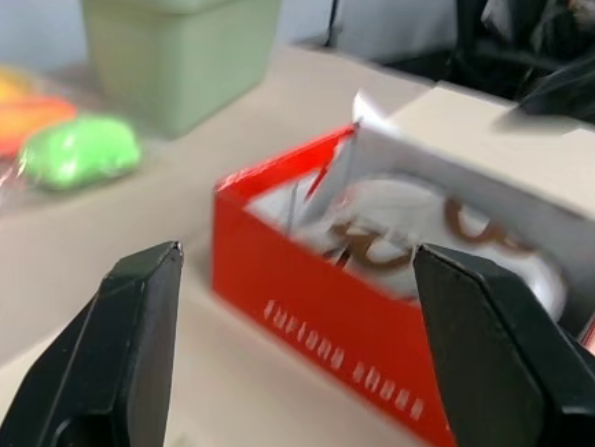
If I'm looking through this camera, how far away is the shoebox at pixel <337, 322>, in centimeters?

From the viewpoint of this photo, the shoebox at pixel <337, 322> is 27.9 centimeters away.

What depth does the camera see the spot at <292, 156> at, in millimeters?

The spot at <292, 156> sits 362 millimeters from the camera.

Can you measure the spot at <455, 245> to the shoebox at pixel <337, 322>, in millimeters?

The distance separating the spot at <455, 245> and the shoebox at pixel <337, 322> is roughly 101 millimeters.

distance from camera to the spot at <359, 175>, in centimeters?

Looking through the camera, the spot at <359, 175> is about 41.3 centimeters away.

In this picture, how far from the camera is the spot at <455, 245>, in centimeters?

In camera coordinates, the spot at <455, 245> has a depth of 33.5 centimeters.

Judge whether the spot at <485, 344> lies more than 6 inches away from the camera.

nope

